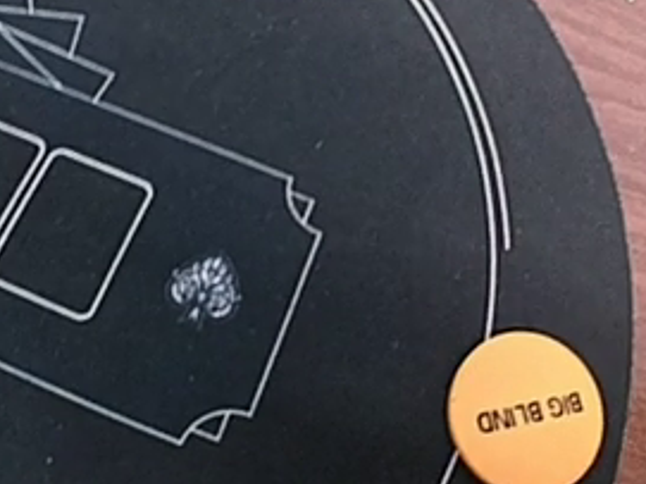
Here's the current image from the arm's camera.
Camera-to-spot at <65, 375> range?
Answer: Close to 0.203 m.
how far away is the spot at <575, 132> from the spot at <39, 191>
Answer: Somewhere around 0.182 m.
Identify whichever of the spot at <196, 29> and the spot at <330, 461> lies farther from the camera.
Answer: The spot at <196, 29>.
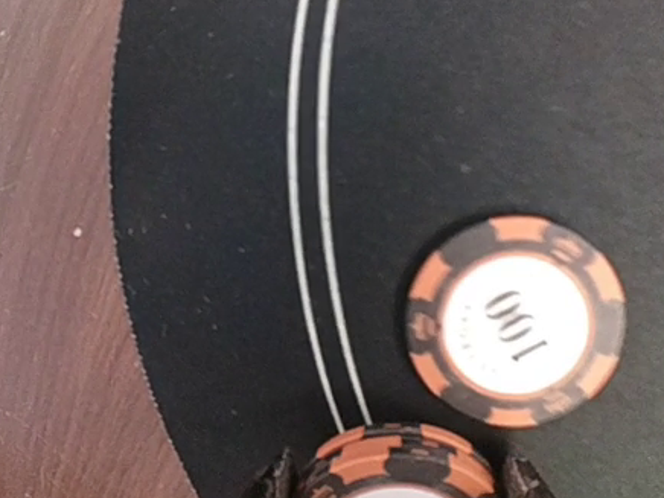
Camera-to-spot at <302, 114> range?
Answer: Close to 0.096 m.
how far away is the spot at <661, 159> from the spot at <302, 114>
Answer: Somewhere around 0.068 m.
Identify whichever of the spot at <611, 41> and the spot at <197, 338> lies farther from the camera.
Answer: The spot at <197, 338>.
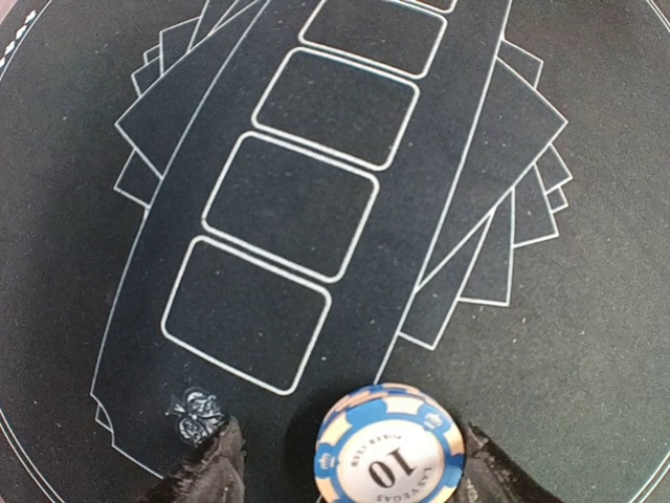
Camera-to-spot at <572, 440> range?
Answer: Close to 0.093 m.
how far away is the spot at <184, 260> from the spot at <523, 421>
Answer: Somewhere around 0.117 m.
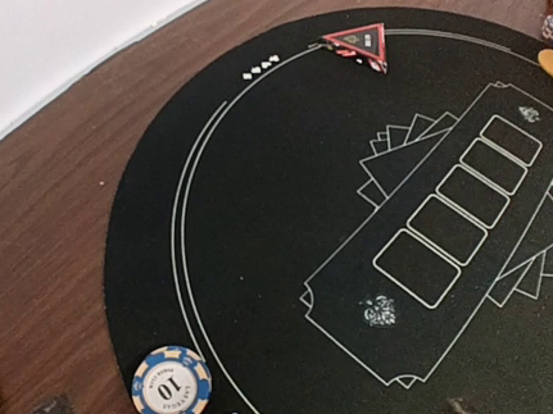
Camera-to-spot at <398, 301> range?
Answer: Close to 0.232 m.
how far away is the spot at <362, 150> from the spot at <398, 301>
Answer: Somewhere around 0.113 m.
